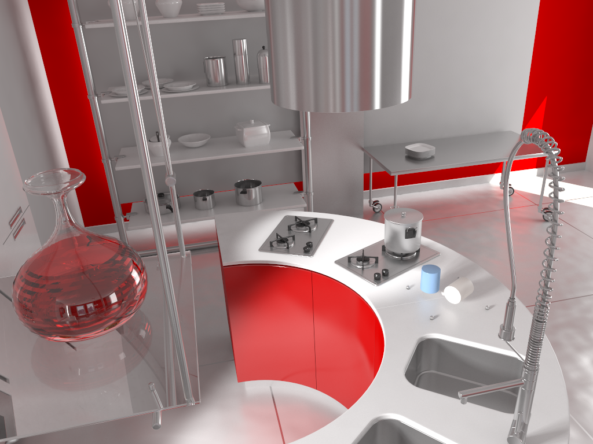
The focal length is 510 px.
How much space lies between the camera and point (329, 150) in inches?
188

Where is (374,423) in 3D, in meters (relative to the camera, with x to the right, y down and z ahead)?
(0.25, 0.64, 1.63)

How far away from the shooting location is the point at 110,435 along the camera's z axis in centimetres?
274

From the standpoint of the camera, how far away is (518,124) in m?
5.16

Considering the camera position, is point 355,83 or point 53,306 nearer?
point 53,306

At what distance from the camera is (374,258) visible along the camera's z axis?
8.15 ft

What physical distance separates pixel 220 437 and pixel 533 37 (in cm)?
442

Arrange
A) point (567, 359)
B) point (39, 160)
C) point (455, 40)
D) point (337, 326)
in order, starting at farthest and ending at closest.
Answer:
1. point (455, 40)
2. point (39, 160)
3. point (567, 359)
4. point (337, 326)

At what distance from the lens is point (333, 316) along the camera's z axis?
253cm

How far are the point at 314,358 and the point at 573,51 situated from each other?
450 centimetres

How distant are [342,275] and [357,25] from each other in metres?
1.10

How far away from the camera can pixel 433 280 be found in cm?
218

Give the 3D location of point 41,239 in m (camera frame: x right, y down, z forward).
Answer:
(-1.80, 0.12, 3.62)

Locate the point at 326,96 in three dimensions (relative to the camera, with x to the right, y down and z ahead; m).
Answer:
(0.12, -0.51, 2.07)

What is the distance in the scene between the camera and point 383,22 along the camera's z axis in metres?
1.97

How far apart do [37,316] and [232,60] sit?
12.6 ft

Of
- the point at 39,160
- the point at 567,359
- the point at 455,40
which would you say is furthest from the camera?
the point at 455,40

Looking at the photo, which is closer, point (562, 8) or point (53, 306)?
point (53, 306)

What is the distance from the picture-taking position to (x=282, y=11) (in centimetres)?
202

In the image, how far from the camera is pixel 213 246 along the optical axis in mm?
4623

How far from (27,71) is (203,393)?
2.72 meters

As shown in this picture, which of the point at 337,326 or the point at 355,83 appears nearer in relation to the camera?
the point at 355,83

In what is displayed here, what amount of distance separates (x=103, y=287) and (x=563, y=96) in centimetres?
583
